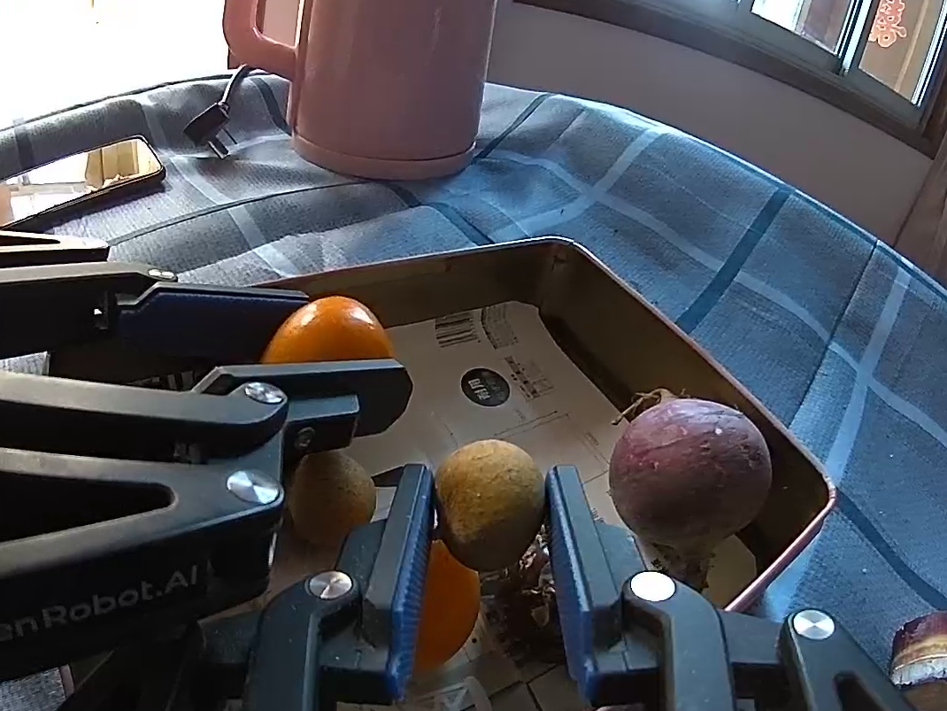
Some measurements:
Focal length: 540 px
Query: What depth does the camera see the blue checked cloth at (908, 544) at? No need to be exact. Don't use digits.
Result: one hundred seventy-seven millimetres
Query: How much distance separates the camera from the brown fruit at (489, 491)? No need to be exact. Don't use digits.
Result: one hundred seven millimetres
Query: Give me the width of the brown fruit at (489, 491), please. No need to be exact. Don't use digits.
Result: twenty-two millimetres
